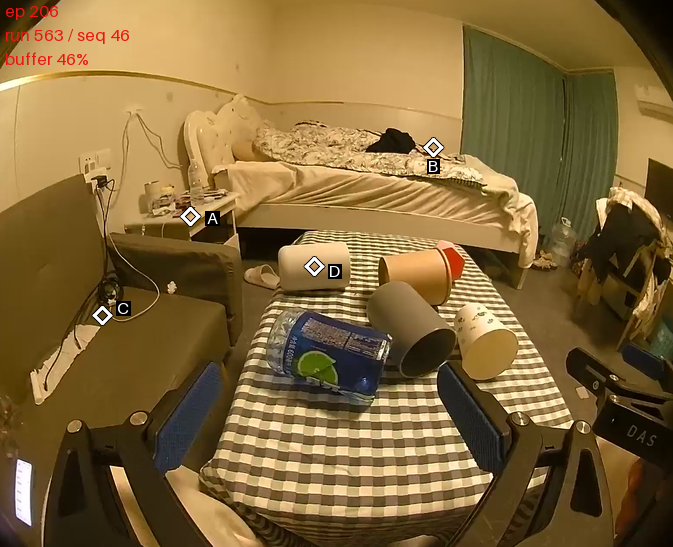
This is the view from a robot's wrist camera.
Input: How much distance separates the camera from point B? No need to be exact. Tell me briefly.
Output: About 245 cm from the camera.
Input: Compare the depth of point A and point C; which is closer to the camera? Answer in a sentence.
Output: The nearer one is point C.
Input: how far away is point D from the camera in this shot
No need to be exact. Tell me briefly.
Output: Approximately 37 cm.
